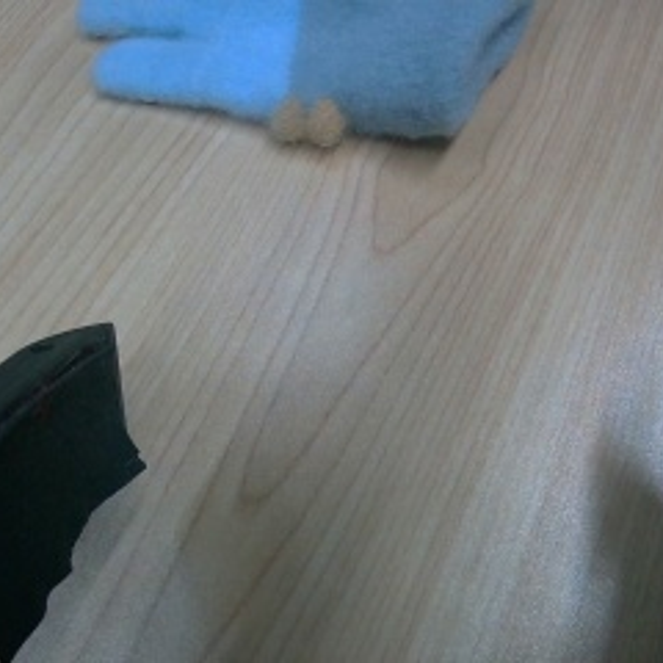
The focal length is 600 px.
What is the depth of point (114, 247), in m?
0.14
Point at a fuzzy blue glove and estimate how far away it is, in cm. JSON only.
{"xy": [377, 67], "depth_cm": 13.7}
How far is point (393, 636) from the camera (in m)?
0.10
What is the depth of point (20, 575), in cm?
6.8
